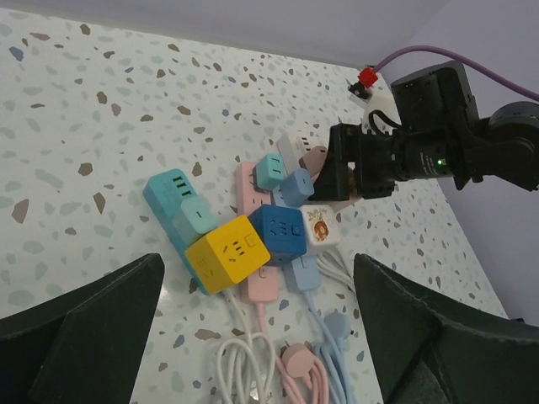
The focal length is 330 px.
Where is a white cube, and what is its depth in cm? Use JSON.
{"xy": [322, 233], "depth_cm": 42.2}
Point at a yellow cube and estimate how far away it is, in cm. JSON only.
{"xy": [231, 252], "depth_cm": 33.9}
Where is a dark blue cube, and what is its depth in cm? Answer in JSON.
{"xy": [278, 225], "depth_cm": 39.1}
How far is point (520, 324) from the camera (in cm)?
7.2
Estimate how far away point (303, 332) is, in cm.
44.9
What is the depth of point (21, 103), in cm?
37.9
